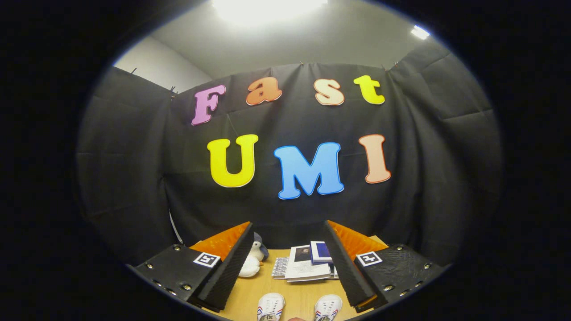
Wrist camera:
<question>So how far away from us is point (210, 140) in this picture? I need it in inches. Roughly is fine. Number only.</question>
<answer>33</answer>
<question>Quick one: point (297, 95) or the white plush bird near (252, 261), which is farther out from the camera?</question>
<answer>point (297, 95)</answer>
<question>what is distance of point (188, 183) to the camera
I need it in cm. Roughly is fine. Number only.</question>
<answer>82</answer>
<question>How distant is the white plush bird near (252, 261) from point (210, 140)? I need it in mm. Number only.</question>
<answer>818</answer>
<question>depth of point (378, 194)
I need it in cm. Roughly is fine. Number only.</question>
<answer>68</answer>
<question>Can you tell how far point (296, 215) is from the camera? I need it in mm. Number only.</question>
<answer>728</answer>
